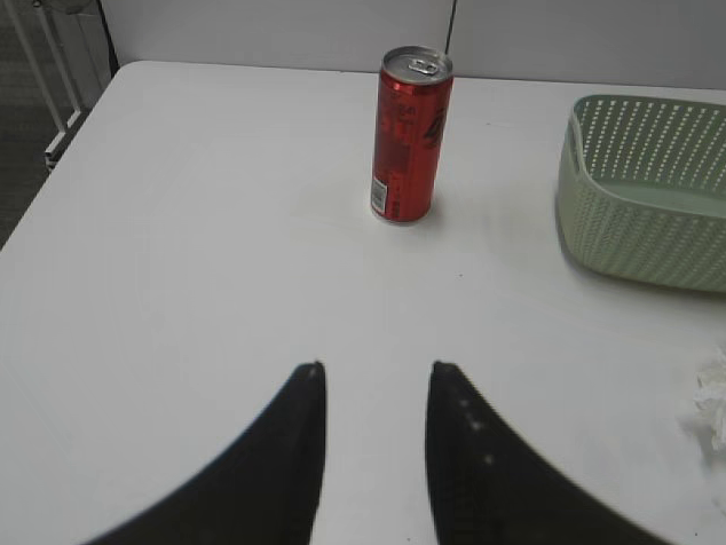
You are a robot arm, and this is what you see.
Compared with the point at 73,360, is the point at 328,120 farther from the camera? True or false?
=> true
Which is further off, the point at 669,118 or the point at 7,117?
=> Looks like the point at 7,117.
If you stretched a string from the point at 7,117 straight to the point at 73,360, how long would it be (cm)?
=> Best guess: 165.5 centimetres.
